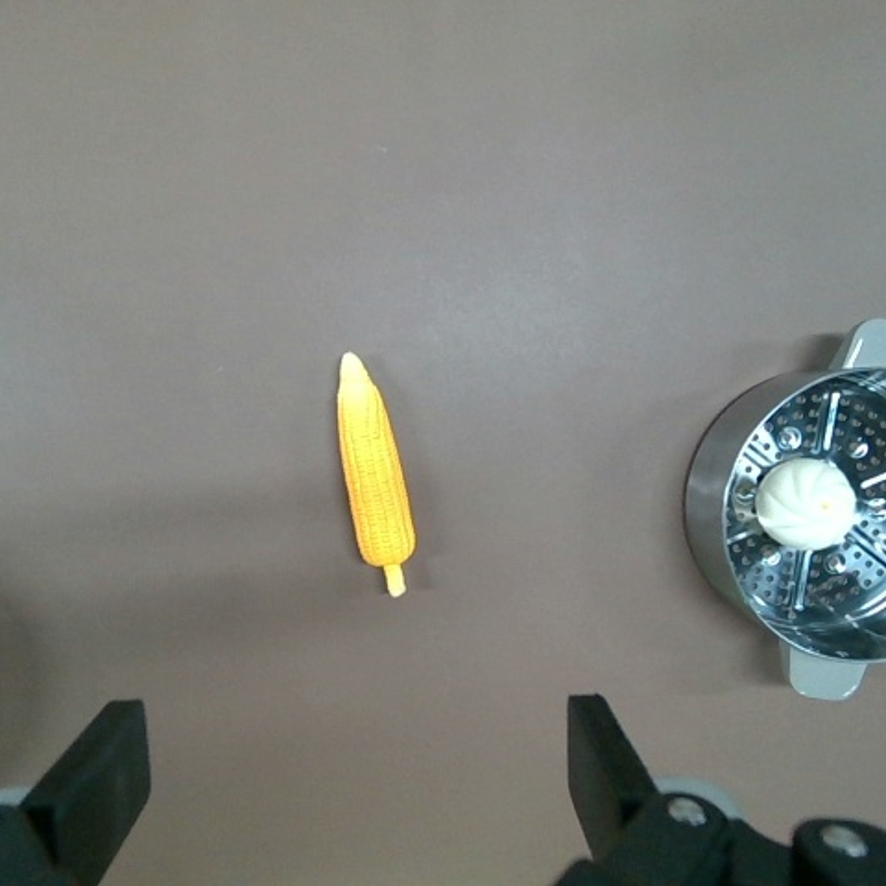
Q: How wide should I open the fingers to get around the corn near (379, 506)?
(1) 15.6 cm (2) 4.5 cm (3) 2.4 cm (4) 8.4 cm
A: 2
Q: What is the length of the corn near (379, 506) at its widest or tallest, whichever is longer?
(1) 99.0 cm (2) 214.2 cm (3) 45.7 cm (4) 21.1 cm
A: 4
Q: Please tell me the depth of the corn near (379, 506) as seen from the camera.
(1) 90.8 cm (2) 141.4 cm (3) 220.4 cm (4) 58.2 cm
A: 4
